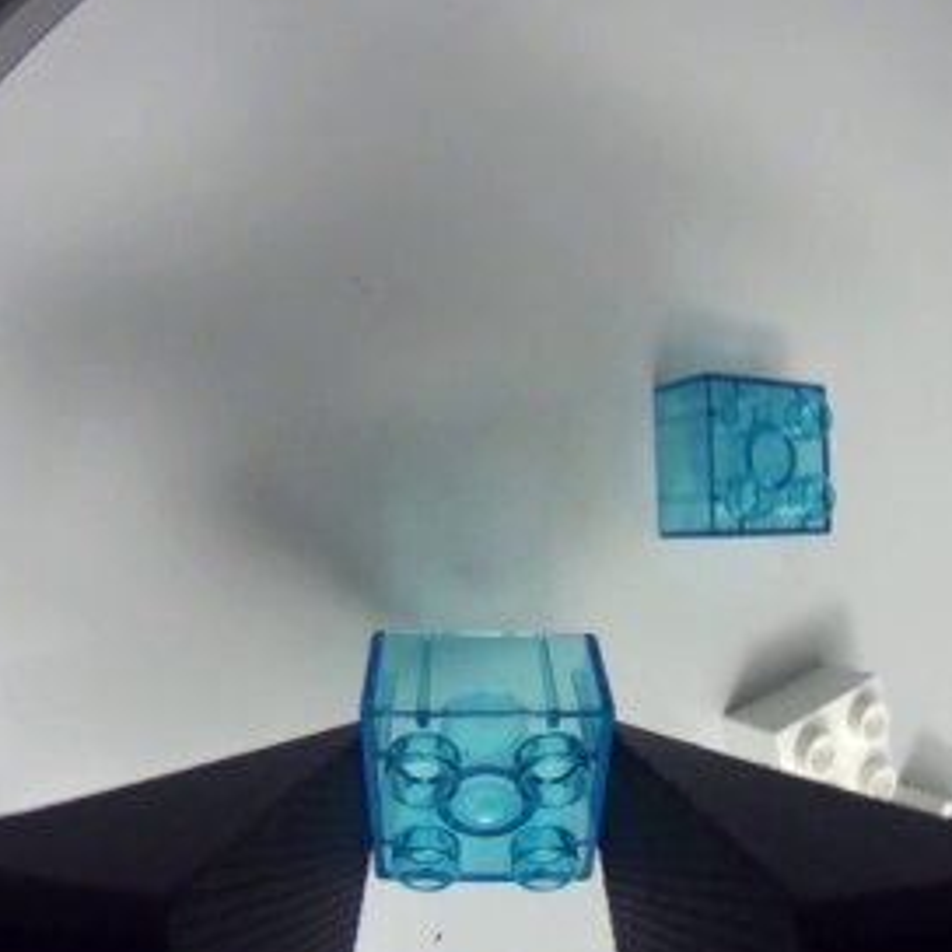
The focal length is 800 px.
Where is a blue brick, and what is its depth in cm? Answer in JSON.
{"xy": [484, 743], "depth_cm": 9.2}
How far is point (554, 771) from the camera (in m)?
0.09
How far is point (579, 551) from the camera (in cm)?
15.4
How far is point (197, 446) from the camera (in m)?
0.13
